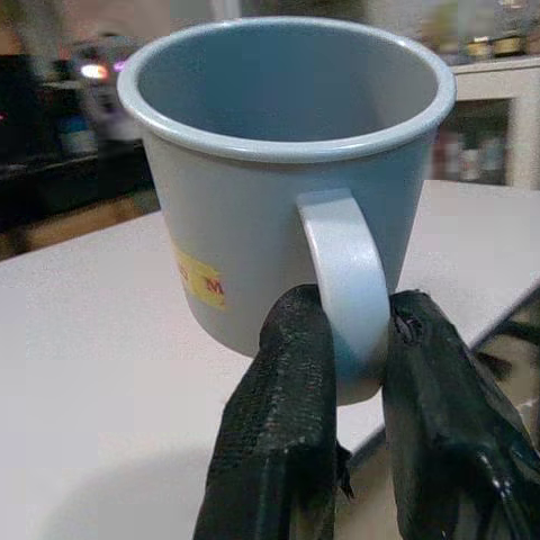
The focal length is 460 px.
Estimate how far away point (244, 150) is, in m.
0.085
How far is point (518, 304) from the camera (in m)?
0.426
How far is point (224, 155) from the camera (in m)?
0.087
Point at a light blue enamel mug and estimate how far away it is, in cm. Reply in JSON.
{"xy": [289, 126], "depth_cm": 15.5}
